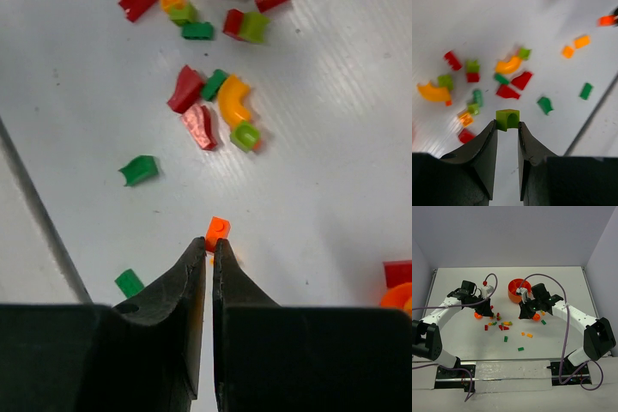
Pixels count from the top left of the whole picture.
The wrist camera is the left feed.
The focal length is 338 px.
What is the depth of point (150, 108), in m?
0.285
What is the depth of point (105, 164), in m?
0.306
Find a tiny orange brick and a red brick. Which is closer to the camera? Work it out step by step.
Tiny orange brick: pixel (218, 230), depth ≈ 15.0 cm
Red brick: pixel (402, 273), depth ≈ 22.3 cm
Compare the depths: 15.0 < 22.3
Answer: tiny orange brick
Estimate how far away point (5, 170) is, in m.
0.341
